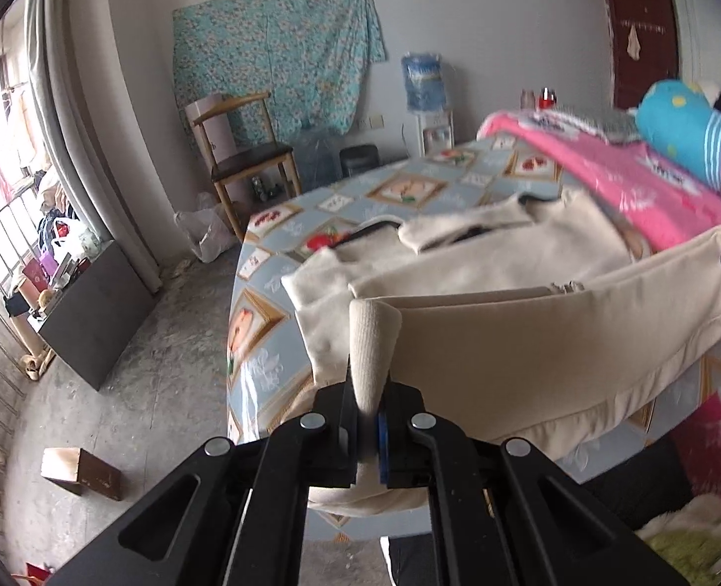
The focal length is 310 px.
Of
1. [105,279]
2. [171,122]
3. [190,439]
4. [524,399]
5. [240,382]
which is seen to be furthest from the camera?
[171,122]

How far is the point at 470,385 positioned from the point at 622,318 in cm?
12.8

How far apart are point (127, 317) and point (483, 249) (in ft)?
4.813

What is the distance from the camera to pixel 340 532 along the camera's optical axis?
18.9 cm

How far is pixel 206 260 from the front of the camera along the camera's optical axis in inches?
56.78

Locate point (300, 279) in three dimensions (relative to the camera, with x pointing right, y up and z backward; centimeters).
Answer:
(-7.9, 1.7, -39.8)

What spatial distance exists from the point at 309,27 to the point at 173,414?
7.013ft

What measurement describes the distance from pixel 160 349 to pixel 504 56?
2.813 metres

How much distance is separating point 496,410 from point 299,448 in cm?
9.8

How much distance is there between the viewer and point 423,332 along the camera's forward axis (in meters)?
0.134

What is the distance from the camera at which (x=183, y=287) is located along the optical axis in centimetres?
134.4

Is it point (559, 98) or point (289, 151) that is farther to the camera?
point (559, 98)

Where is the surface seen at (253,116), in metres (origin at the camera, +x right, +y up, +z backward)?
(-0.690, 1.122, -1.636)

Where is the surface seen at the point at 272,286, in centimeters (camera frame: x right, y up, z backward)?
(-12.7, 0.9, -42.8)

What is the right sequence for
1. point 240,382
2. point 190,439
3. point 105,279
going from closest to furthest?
point 240,382 < point 190,439 < point 105,279

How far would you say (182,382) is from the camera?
92.5 centimetres

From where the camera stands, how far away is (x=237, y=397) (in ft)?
1.040

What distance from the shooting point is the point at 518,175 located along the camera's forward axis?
0.550 meters

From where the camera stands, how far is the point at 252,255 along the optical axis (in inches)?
20.50

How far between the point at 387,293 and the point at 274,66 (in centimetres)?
189.4

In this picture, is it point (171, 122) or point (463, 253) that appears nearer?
point (463, 253)

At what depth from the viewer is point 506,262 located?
13.83 inches

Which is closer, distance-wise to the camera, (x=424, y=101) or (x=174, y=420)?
(x=174, y=420)
